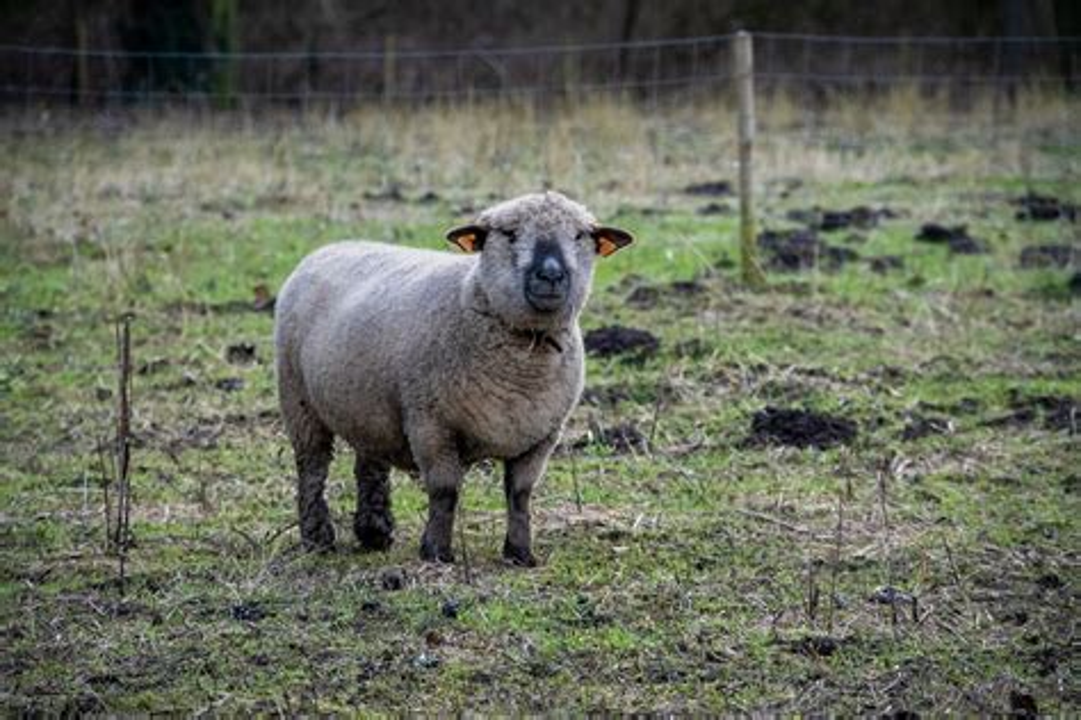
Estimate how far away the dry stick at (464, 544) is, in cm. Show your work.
Opposite edges: (458, 498), (467, 584)
Physical size ≈ 33.8 cm
Size in the image = √((467 − 458)² + (584 − 498)²) = 86 px
Focal length ≈ 3400 px
Distance = focal length × physical size ÷ size in the image = 3400 × 33.8 ÷ 86 = 1336.3 cm
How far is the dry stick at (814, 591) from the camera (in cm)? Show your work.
Opposite edges: (814, 559), (812, 622)
Physical size ≈ 23.4 cm
Size in the image = √((814 − 812)² + (622 − 559)²) = 63 px
Distance = focal length × physical size ÷ size in the image = 3400 × 23.4 ÷ 63 = 1262.9 cm
